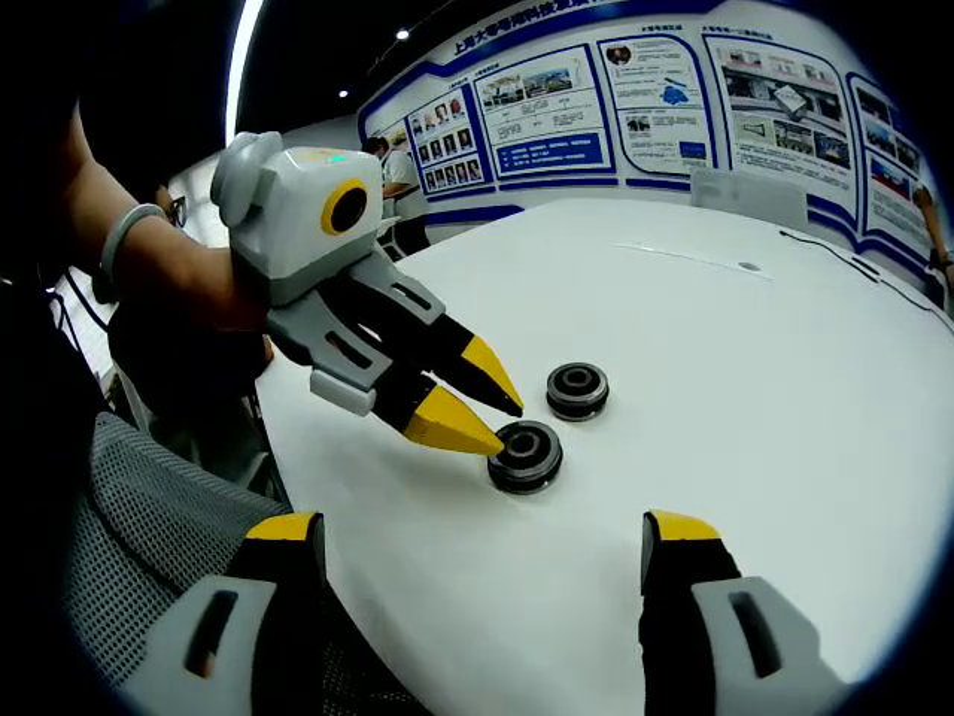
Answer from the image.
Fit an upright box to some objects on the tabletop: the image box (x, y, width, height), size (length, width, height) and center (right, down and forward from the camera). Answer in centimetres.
black round bearing: [547, 362, 63, 60]; [4.0, 3.8, 2.1]; [7.0, 2.3, 20.9] cm

